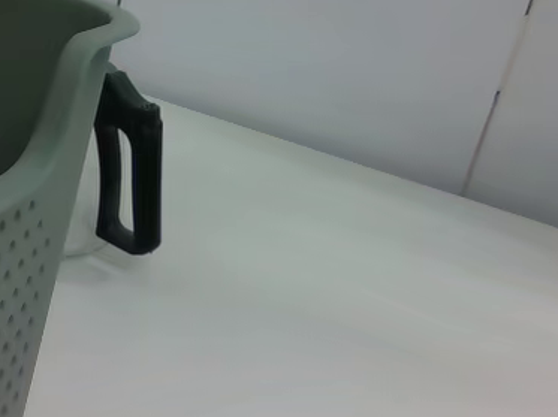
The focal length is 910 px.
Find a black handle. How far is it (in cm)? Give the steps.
Location: (124, 111)
Edges: (128, 76), (128, 251)
Size in pixels = 251 - 76 = 175 px
Real size ≈ 10.6 cm
Distance from the camera = focal length · real size / size in pixels = 910 · 10.6 / 175 = 55.1 cm
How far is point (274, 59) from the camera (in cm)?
91.7
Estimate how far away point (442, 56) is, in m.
0.865
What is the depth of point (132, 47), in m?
0.962
